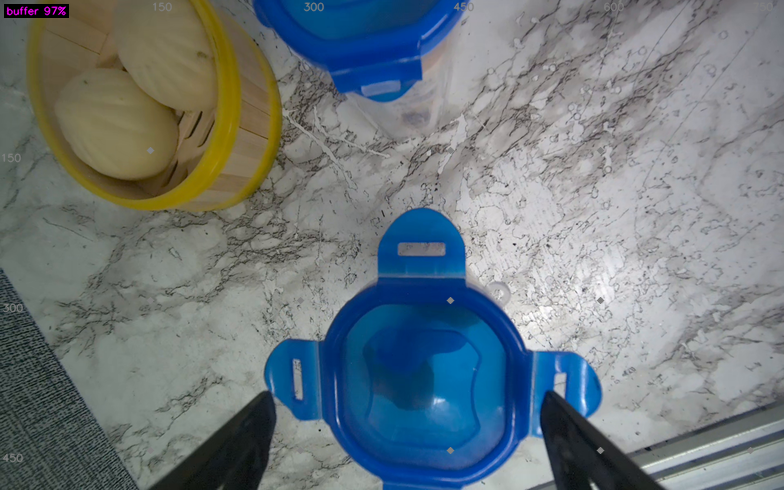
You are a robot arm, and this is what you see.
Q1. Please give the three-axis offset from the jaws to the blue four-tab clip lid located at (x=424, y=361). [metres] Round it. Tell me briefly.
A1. Estimate: 0.01 metres right, 0.01 metres up and 0.01 metres forward.

